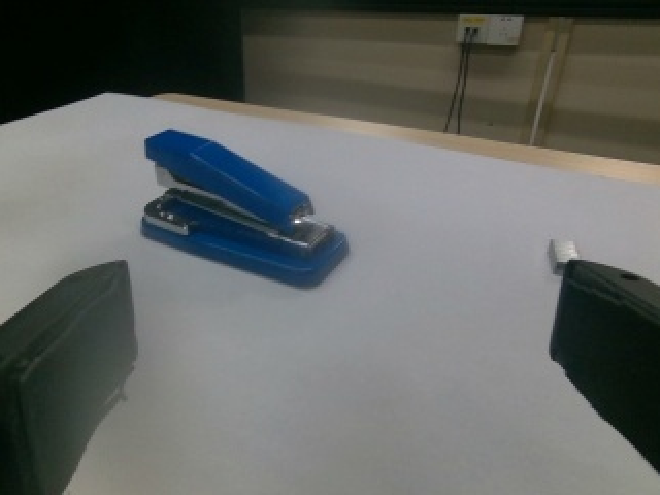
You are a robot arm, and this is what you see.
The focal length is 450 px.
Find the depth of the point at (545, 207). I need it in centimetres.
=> Close to 31.2 cm.
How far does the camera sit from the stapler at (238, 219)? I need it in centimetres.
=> Estimated at 25.8 cm.
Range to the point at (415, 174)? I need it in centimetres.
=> 35.9 cm from the camera.
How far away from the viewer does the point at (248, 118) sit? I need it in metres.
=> Roughly 0.484 m.
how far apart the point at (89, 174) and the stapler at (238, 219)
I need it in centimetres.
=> Approximately 19.3 cm.
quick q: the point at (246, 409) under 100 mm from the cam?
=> No.
